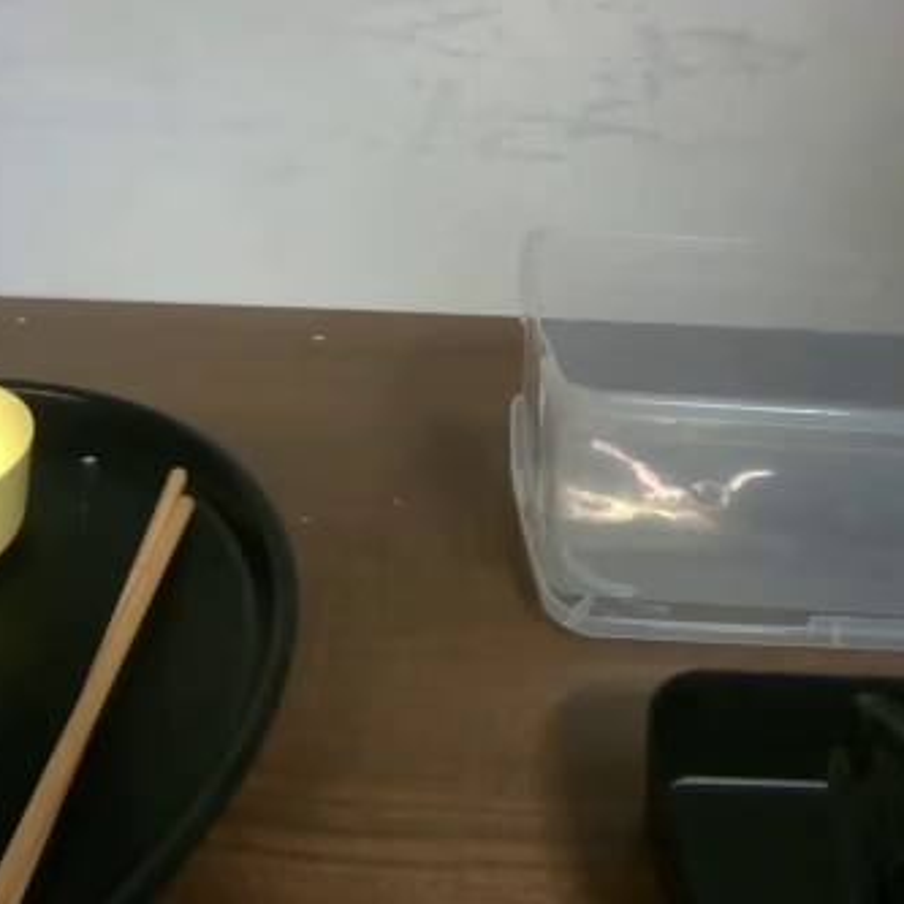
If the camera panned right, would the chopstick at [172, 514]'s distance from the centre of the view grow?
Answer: yes
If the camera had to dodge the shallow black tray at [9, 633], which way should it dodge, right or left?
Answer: right
